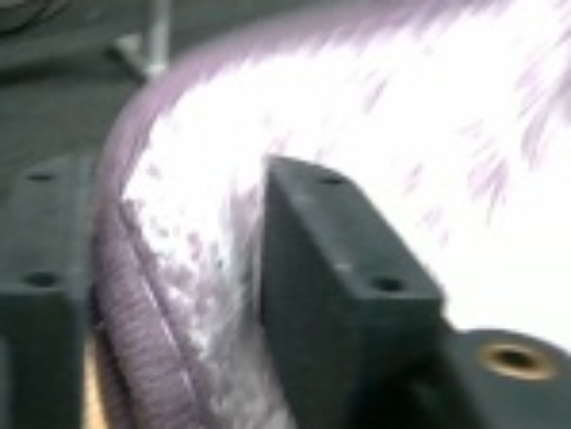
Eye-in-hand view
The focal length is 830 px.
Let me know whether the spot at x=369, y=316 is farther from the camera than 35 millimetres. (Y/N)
Y
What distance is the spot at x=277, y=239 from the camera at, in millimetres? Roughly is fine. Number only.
96
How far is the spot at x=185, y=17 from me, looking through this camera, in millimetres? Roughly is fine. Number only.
2070
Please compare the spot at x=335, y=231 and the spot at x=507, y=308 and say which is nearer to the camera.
spot at x=335, y=231
